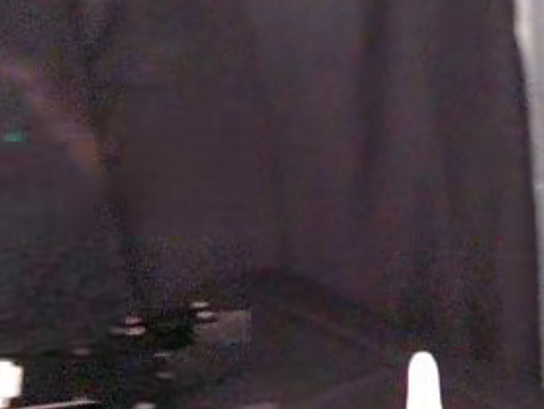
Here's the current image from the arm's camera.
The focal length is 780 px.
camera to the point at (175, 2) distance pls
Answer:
85.2 centimeters
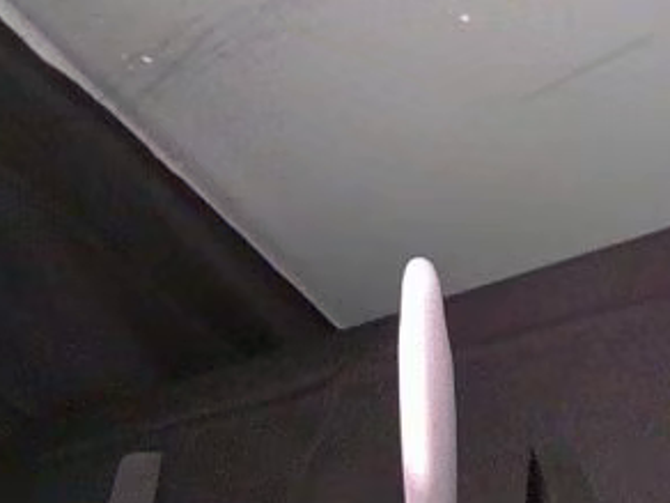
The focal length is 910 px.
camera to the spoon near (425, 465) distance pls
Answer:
17.8 centimeters
